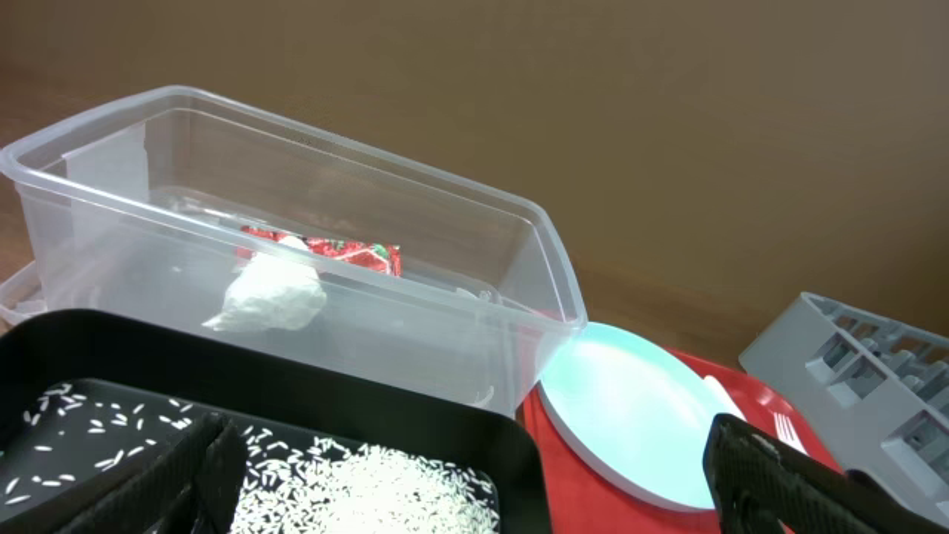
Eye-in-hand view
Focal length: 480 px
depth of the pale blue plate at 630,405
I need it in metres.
0.395 metres.
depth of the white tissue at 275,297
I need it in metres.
0.257 metres.
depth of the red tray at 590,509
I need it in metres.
0.300 metres.
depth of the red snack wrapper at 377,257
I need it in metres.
0.419 metres.
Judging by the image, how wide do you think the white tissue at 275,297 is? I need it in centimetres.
5.3 centimetres.
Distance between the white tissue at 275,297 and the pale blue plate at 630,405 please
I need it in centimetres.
29.0 centimetres.
